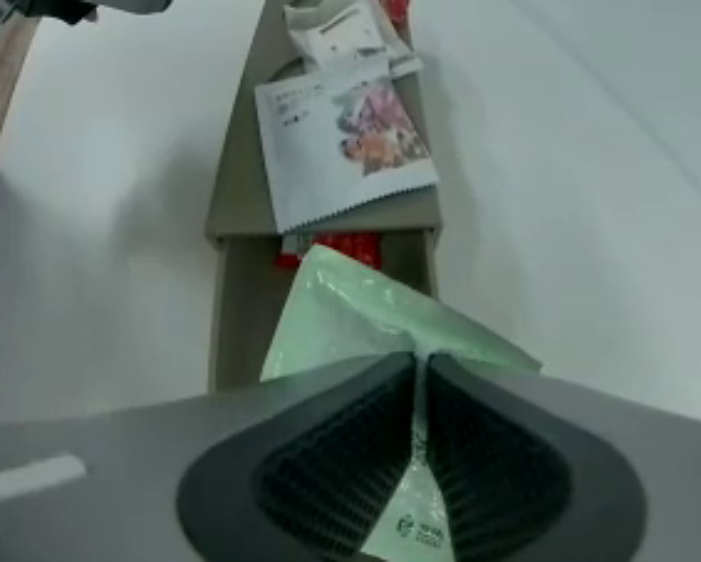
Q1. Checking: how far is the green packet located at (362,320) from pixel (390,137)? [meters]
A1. approx. 0.108 meters

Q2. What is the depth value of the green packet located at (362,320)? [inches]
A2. approx. 5.0 inches

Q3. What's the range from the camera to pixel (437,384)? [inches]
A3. approx. 4.2 inches

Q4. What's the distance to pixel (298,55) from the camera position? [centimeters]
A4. approx. 22.4 centimeters

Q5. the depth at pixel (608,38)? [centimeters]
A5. approx. 25.7 centimeters

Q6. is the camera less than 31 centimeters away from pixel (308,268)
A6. yes

